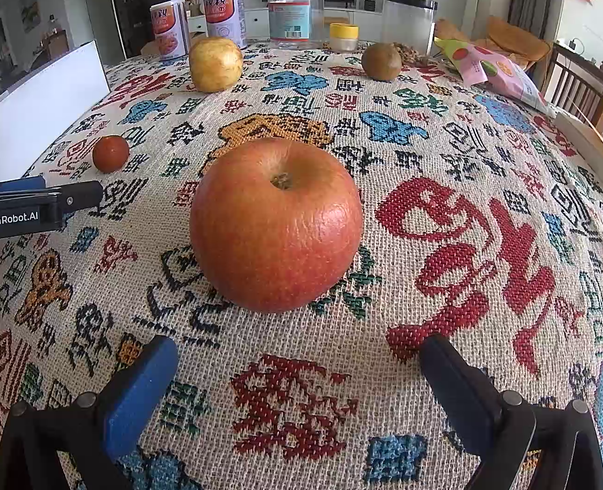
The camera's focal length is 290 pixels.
how far is it the spot at pixel 402,260 to the spot at pixel 334,343
Report lengths in cm. Answer: Around 5.5 cm
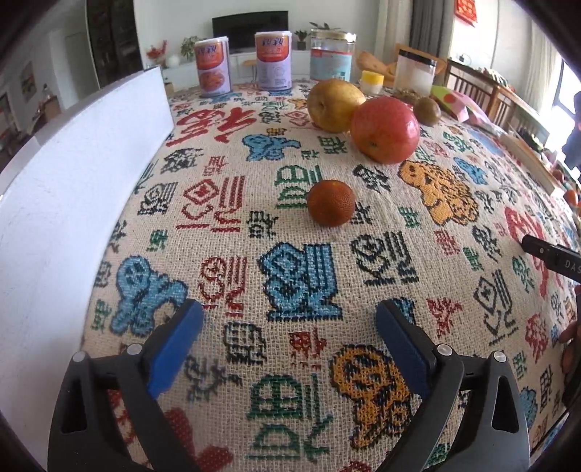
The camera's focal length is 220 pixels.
how far is it the spot at pixel 299,139 to the spot at pixel 465,263
Report lengths in cm. Answer: Around 19.7 cm
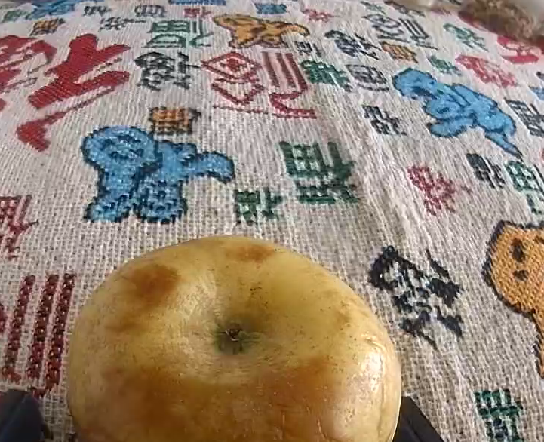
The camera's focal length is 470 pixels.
how far is it the spot at pixel 159,281 to the spot at pixel 121,162
Report lengths in cm. Answer: Around 10.9 cm
